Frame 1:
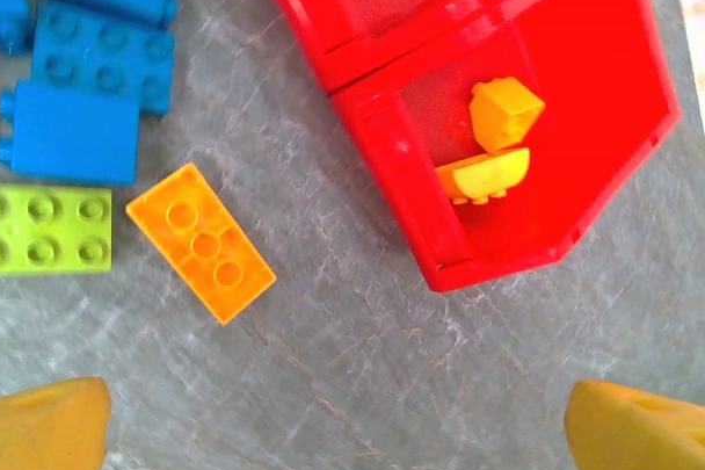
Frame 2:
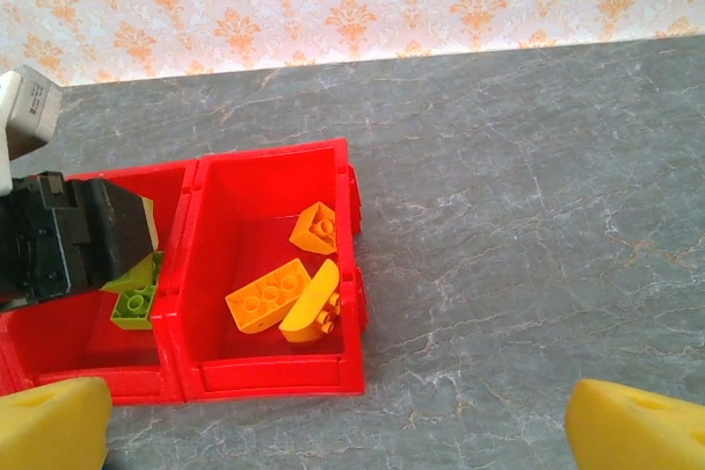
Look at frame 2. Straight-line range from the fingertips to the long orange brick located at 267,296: 10.2 in.
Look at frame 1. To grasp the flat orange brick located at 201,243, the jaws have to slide left.
